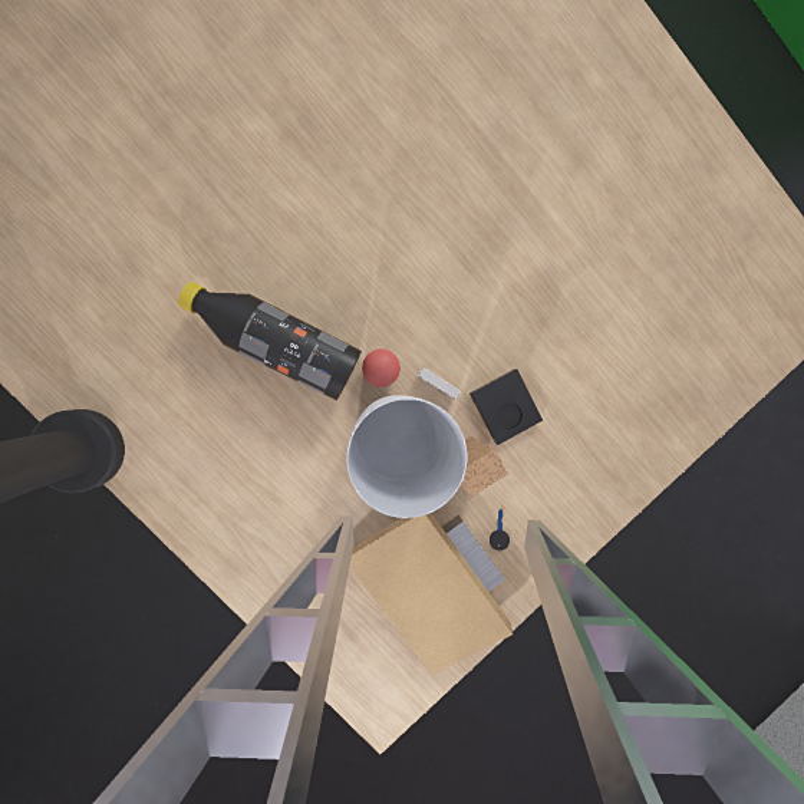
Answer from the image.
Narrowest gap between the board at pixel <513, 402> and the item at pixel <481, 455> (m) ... 0.020
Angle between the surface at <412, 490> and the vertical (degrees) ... 2
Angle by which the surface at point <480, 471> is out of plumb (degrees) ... 90
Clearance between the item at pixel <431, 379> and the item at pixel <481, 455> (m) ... 0.050
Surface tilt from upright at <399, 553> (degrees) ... 75
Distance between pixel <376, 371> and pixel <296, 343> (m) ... 0.088
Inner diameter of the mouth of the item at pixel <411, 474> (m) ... 0.100
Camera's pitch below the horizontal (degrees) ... 84
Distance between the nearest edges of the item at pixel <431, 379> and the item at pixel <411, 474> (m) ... 0.024
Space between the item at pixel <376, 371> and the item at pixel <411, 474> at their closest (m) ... 0.011
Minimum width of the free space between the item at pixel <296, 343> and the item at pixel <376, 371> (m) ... 0.006
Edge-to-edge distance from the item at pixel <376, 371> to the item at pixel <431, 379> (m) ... 0.023
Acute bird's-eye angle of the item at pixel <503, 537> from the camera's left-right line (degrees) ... 88
